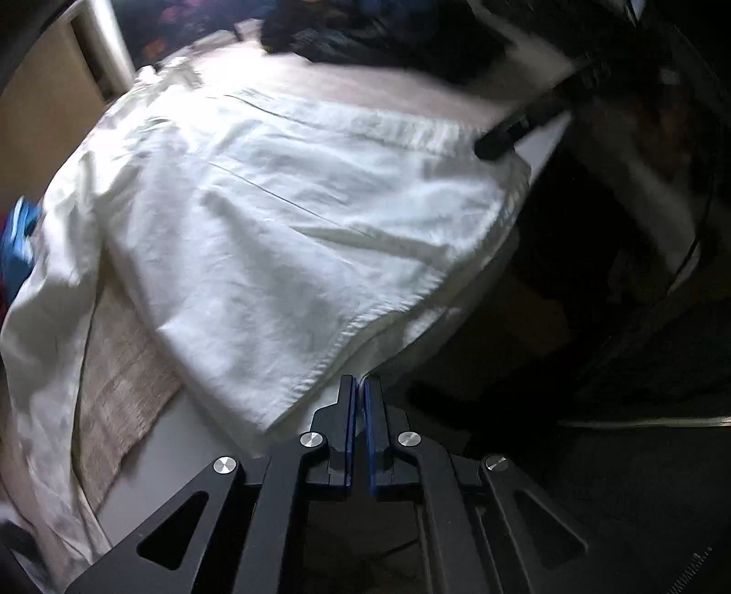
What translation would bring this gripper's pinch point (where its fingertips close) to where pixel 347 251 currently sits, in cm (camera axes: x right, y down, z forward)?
(-0.7, -6.4, 1.0)

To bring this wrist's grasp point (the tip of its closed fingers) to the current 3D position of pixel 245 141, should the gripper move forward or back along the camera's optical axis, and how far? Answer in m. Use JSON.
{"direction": "forward", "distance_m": 0.062}

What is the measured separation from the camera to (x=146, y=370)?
0.147 metres

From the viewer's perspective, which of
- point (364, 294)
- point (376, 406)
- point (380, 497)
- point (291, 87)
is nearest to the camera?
point (380, 497)

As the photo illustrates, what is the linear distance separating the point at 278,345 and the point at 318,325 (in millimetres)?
22

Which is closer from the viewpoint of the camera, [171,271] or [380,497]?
[380,497]

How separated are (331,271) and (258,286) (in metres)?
0.040

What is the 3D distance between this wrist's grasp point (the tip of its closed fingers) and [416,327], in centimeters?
3.7

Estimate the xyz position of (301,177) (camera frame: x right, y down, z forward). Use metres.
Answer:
(-0.041, -0.089, 0.170)

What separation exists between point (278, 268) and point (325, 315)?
3.8 centimetres

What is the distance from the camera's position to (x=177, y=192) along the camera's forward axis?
6.70 inches

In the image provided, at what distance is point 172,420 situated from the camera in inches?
5.44

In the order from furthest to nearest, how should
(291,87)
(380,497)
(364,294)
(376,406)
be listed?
1. (291,87)
2. (364,294)
3. (376,406)
4. (380,497)

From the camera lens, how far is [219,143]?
0.193 metres

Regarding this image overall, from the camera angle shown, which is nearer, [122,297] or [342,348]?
[342,348]

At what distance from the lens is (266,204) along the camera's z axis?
0.158 meters

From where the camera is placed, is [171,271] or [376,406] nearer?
[376,406]

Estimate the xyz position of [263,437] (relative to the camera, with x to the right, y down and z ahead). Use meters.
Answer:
(-0.045, 0.058, 0.114)

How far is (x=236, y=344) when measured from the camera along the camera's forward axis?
0.130 meters

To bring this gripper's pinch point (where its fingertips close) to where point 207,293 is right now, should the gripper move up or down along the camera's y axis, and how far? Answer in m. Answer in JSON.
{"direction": "up", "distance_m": 0.045}

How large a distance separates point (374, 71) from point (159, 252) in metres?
0.335

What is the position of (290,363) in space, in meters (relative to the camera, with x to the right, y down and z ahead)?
(-0.033, 0.024, 0.124)

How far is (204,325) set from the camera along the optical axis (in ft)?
0.443

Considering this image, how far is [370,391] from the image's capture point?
0.102 metres

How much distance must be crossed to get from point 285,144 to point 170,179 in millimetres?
101

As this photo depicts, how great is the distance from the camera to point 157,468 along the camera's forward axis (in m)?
0.127

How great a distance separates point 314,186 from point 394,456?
15.8 centimetres
